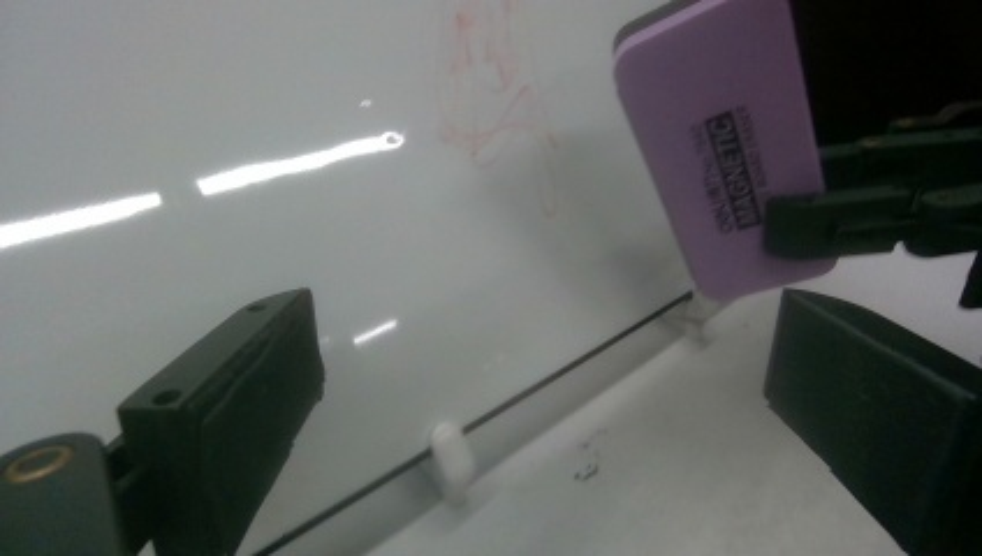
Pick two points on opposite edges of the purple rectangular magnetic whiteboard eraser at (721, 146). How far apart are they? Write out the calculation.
True span ≈ 5.2 cm
Opposite edges: (646, 162), (812, 128)
Apparent span = √((812 - 646)² + (162 - 128)²) = 169 px
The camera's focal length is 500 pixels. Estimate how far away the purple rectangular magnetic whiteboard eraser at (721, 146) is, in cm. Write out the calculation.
Depth = focal length · true span / apparent span = 500 · 5.2 / 169 = 15.4 cm
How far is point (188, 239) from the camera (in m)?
0.145
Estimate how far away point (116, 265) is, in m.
0.135
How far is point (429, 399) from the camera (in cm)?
17.9
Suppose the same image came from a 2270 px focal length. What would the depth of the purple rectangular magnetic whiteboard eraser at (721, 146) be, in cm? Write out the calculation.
Depth = focal length · true span / apparent span = 2270 · 5.2 / 169 = 69.8 cm
